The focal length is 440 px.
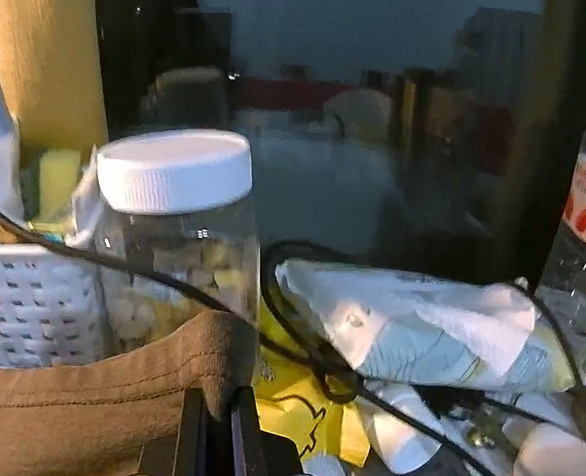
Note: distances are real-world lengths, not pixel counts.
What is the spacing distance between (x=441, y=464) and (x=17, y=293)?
0.22 m

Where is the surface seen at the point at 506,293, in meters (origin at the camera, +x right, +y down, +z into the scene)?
(0.110, 0.025, 0.206)

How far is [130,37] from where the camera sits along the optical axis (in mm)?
342

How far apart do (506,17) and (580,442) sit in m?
0.39

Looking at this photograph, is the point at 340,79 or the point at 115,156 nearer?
the point at 115,156

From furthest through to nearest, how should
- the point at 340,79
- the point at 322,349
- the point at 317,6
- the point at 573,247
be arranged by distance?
1. the point at 340,79
2. the point at 317,6
3. the point at 573,247
4. the point at 322,349

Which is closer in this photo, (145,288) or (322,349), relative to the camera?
(145,288)

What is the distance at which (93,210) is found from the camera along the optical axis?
0.521 ft

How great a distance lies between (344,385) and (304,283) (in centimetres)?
6.0

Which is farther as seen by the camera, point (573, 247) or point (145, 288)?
point (573, 247)

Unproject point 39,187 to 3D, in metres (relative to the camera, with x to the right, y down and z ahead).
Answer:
(-0.127, -0.028, 0.198)

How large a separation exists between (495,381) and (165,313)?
6.29 inches

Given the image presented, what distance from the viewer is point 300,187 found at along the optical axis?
44.0 cm

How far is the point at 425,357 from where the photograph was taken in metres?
0.18

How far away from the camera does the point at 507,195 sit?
468 millimetres

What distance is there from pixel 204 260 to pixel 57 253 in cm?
5.6

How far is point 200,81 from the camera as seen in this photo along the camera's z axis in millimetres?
375

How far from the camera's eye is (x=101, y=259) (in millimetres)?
143

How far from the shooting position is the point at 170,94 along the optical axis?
37.3cm

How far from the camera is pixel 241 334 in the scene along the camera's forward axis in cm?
13.2

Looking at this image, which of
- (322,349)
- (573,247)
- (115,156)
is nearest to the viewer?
(115,156)

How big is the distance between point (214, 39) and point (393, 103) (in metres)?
0.18

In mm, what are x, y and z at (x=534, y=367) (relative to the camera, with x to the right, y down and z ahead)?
(131, 63, 202)
